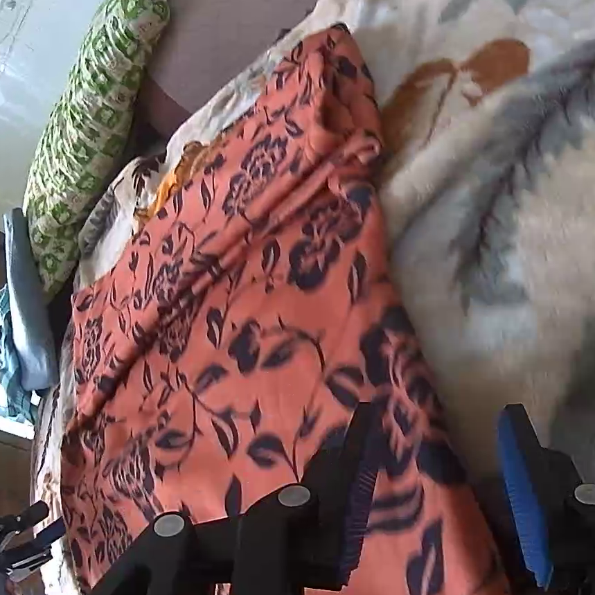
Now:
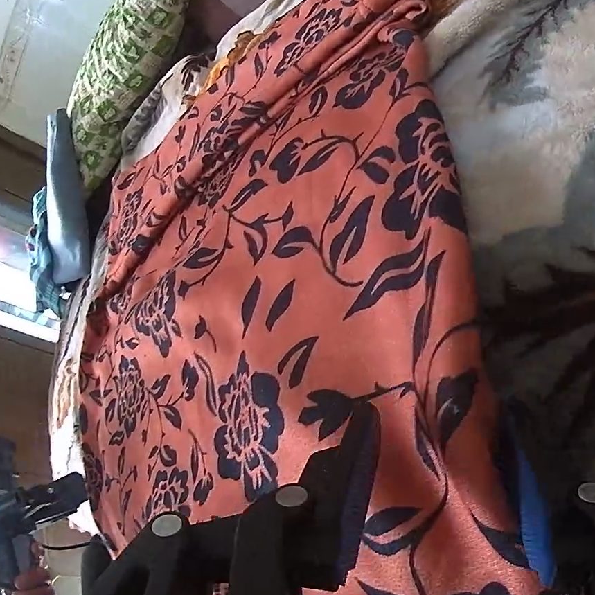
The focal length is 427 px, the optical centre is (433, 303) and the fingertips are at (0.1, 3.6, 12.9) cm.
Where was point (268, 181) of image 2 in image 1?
[229, 369]
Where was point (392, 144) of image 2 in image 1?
[358, 363]
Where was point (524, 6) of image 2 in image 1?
[491, 151]
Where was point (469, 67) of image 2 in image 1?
[433, 233]
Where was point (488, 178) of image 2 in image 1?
[470, 410]
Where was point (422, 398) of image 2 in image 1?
out of view
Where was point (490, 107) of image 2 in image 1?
[462, 303]
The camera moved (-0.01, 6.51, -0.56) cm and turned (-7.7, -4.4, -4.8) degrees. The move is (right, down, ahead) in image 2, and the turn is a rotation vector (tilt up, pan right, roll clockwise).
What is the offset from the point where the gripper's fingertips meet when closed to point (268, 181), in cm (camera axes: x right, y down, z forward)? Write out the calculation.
Match in image 1: (229, 369)
Lens distortion: too large to triangulate
Depth ≈ 21.8 cm
Right of the camera ≈ -9.2 cm
Down from the camera ≈ -6.8 cm
From the fingertips = (right, down, depth) - fingertips = (-9.2, -6.8, 21.8) - (0.1, 3.6, 12.9) = (-9.3, -10.4, 8.9) cm
If I closed now, would that point be between the fingertips? no
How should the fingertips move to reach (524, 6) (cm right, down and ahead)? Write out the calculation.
Match in image 1: (491, 151)
Lens distortion: too large to triangulate
Depth ≈ 18.2 cm
Right of the camera ≈ 4.8 cm
Down from the camera ≈ -15.7 cm
From the fingertips = (right, down, depth) - fingertips = (4.8, -15.7, 18.2) - (0.1, 3.6, 12.9) = (4.7, -19.3, 5.3) cm
If I closed now, would that point be between the fingertips? no
